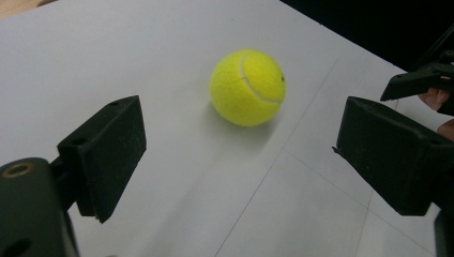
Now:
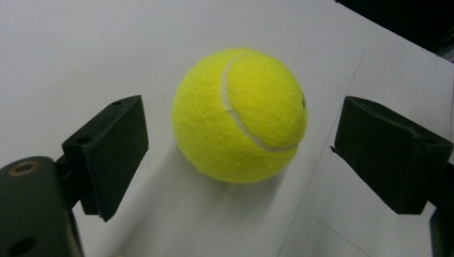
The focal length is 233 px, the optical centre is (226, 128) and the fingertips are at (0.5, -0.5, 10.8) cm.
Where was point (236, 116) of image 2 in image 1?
[246, 80]
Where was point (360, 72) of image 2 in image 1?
[332, 73]
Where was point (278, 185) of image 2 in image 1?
[270, 135]
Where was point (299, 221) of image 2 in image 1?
[282, 156]
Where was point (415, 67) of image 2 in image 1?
[375, 72]
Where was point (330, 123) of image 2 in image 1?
[307, 103]
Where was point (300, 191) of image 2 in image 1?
[284, 140]
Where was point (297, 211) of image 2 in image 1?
[280, 151]
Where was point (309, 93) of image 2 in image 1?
[294, 85]
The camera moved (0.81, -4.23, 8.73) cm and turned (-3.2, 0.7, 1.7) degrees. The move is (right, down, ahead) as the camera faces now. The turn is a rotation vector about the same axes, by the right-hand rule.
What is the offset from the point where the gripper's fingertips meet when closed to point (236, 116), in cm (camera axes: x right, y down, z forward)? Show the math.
Match in image 1: (246, 80)
Lens distortion: small
Corrected for the turn = (246, 80) rotated by (3.2, -0.7, -1.7) degrees = (242, 66)
Disparity in y = 66 - 116 = -50 px
Pixels from centre = 66 - 128 = -62 px
Depth = (focal length × move down - pixels from centre × move ahead) / disparity = (233 × (-4.23) - (-62) × 8.73) / (-50) = (-985.59 - (-541.26)) / (-50) = -444.33 / (-50) = 8.9 cm
Right of the camera = (x - centre x) × depth / focal length = (236 - 226) × 8.9 / 233 = 0.4 cm
Down from the camera = (y - centre y) × depth / focal length = (116 - 128) × 8.9 / 233 = -0.5 cm
From the fingertips = (right, down, depth) - fingertips = (0.4, -0.5, 8.9) - (0.5, -0.5, 10.8) = (-0.1, 0.0, -1.9) cm
Would the fingertips close on that exact spot? yes
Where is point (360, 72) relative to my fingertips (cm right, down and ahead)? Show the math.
Match in image 1: (332, 73)
Lens distortion: small
Corrected for the turn = (332, 73) rotated by (3.2, -0.7, -1.7) degrees = (328, 56)
Disparity in x = 328 - 360 = -32 px
Pixels from centre = 328 - 226 = 102 px
Depth = (focal length × move right - pixels from centre × move ahead) / disparity = (233 × 0.81 - 102 × 8.73) / (-32) = (188.73 - 890.46) / (-32) = -701.73 / (-32) = 21.9 cm
Right of the camera = (x - centre x) × depth / focal length = (360 - 226) × 21.9 / 233 = 12.6 cm
Down from the camera = (y - centre y) × depth / focal length = (72 - 128) × 21.9 / 233 = -5.3 cm
From the fingertips = (right, down, depth) - fingertips = (12.6, -5.3, 21.9) - (0.5, -0.5, 10.8) = (12.1, -4.8, 11.1) cm
Would the fingertips close on that exact spot? no
